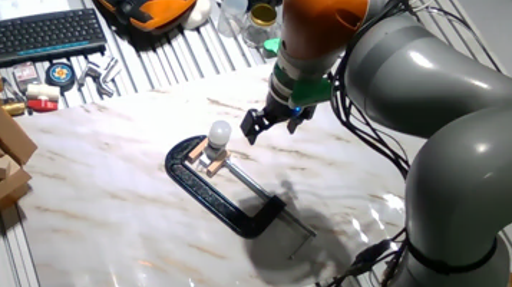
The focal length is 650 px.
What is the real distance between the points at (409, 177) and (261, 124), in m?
0.535
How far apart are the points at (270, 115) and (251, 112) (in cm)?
3.7
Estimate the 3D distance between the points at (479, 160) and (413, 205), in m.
0.094
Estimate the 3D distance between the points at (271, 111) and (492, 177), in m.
0.575
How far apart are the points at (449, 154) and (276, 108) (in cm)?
52.4
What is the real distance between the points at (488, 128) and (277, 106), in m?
0.521
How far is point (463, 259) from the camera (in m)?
0.772
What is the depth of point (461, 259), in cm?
77.3
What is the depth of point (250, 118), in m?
1.242
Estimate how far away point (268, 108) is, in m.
1.228
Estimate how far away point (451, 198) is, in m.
0.710
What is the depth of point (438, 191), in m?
0.718
